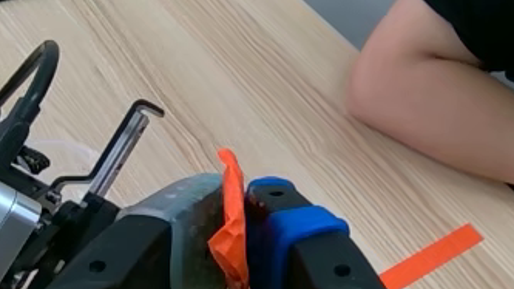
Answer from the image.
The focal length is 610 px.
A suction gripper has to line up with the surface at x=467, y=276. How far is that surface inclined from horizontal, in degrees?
0 degrees

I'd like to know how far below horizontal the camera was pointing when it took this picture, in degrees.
46 degrees

